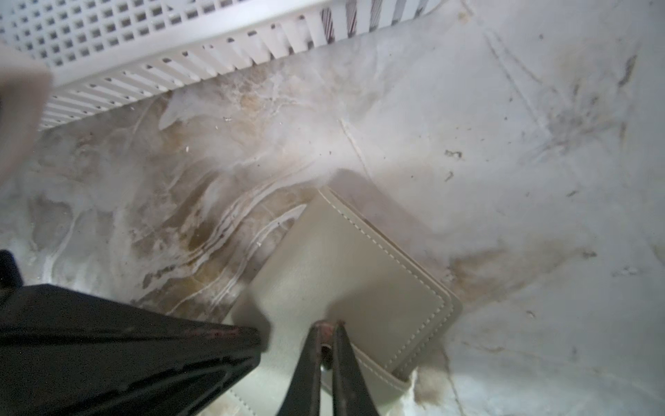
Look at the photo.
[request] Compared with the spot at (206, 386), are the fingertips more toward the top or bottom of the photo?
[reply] Top
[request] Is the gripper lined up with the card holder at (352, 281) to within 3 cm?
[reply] Yes
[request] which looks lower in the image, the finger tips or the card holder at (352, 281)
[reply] The finger tips
